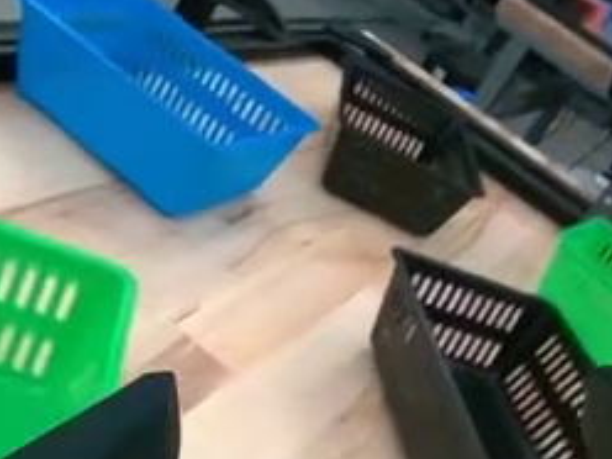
The distance between the camera and the spot at pixel column 223, row 161 comes out to 420 millimeters.
Between the spot at pixel column 183, row 405 and the spot at pixel column 161, row 156, the one lying at greater depth is the spot at pixel column 161, row 156.
The distance between the lens and the spot at pixel column 87, row 423 is 86 millimeters.
distance from the spot at pixel column 223, row 161 to the spot at pixel column 183, row 405 is roughly 145 millimeters
From the lens, the spot at pixel column 243, row 228 is about 464 millimeters away.
From the viewpoint of this photo, the spot at pixel column 193, row 159 is 408 millimeters away.
